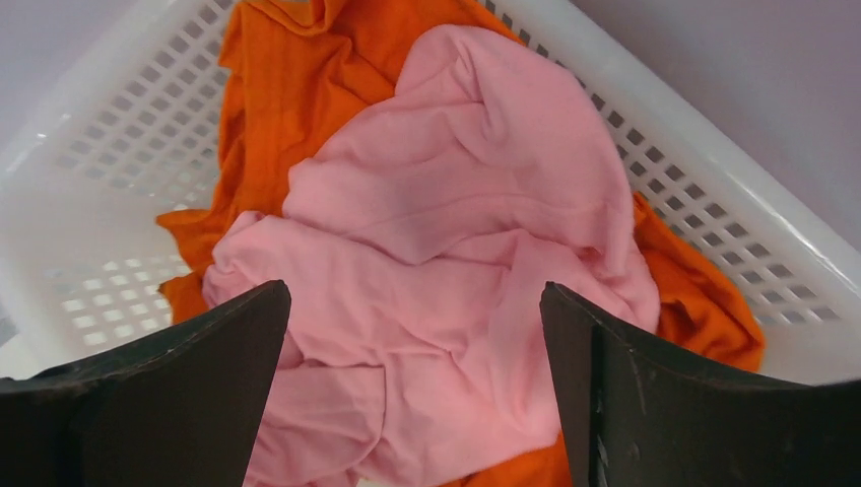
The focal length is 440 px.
How far is it from the fingertips to the pink cloth at 458,202?
7.0 centimeters
